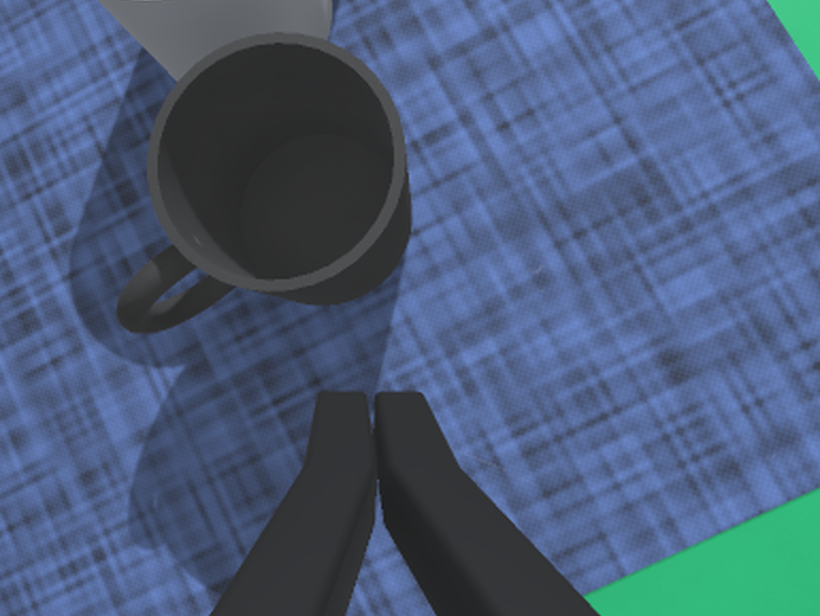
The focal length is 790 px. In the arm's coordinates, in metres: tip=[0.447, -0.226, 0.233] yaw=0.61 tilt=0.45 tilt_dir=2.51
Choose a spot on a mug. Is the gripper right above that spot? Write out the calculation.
Mug: pixel (273, 182)
Going straight down, the gripper lands at: (403, 369)
Error right in the picture ~ -0.051 m
Error up in the picture ~ 0.072 m
Picture right, in the arm's axes = (cos(yaw), sin(yaw)) = (cos(0.61), sin(0.61)) = (0.820, 0.573)
Picture up, in the arm's axes = (-sin(yaw), cos(yaw)) = (-0.573, 0.820)
Move = error right * picture right + error up * picture up = -0.051 * (0.820, 0.573) + 0.072 * (-0.573, 0.820) = (-0.083, 0.030) m
New position = tip + move = (0.447, -0.226) + (-0.083, 0.030) = (0.364, -0.196) m
Distance to move = sqrt((-0.083)**2 + 0.030**2) = 0.088 m
Lined up (within 0.02 m)? 0.088 >= 0.02, so no
